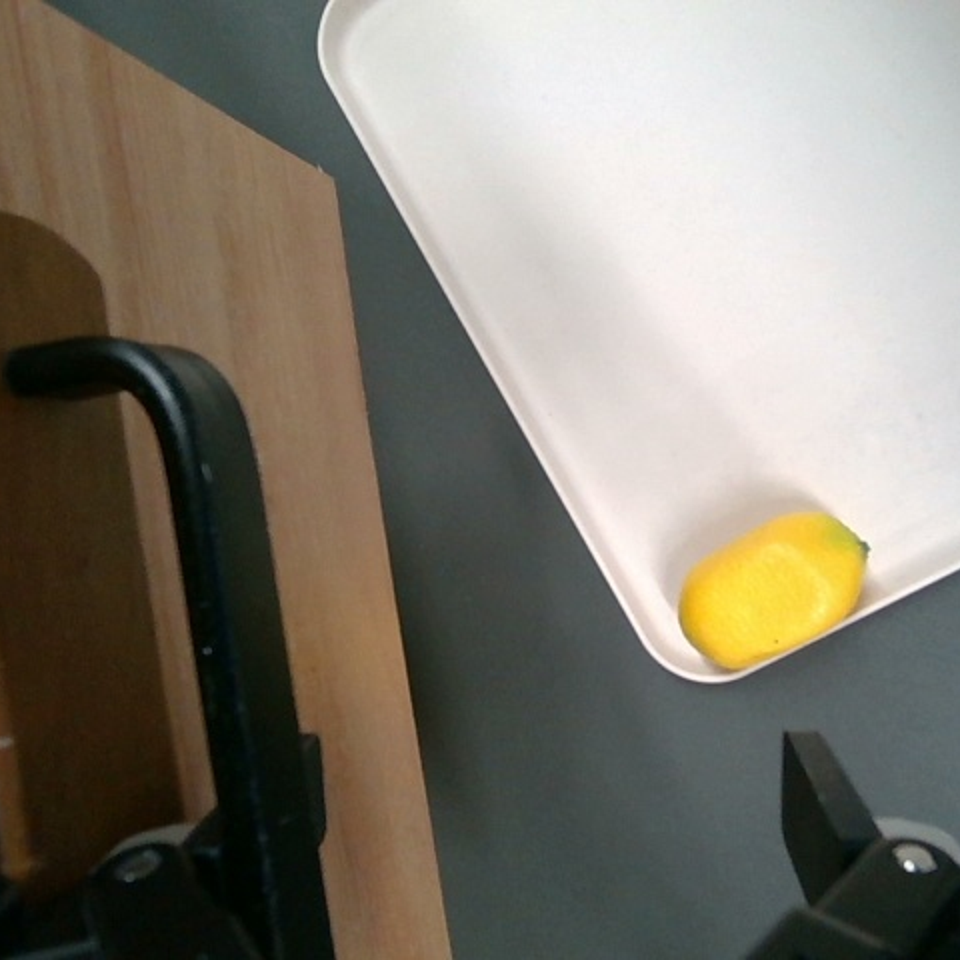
Is the yellow fruit at (x=771, y=591) right of the gripper or left of it? right
Going 6.7 centimetres along the direction the fingers point: short of the yellow fruit at (x=771, y=591) still? yes
